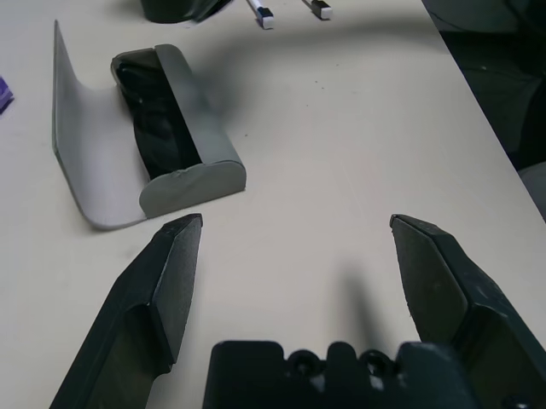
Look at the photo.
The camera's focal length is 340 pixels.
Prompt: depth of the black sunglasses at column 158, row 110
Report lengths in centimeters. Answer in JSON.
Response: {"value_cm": 20.6}

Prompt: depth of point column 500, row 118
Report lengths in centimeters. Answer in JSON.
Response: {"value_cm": 146.0}

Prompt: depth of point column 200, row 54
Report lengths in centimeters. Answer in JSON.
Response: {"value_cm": 30.9}

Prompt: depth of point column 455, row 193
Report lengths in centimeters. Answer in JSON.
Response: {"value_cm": 18.8}

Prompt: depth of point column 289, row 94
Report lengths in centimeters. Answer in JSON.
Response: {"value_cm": 26.2}

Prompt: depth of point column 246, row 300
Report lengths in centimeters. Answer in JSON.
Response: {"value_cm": 14.7}

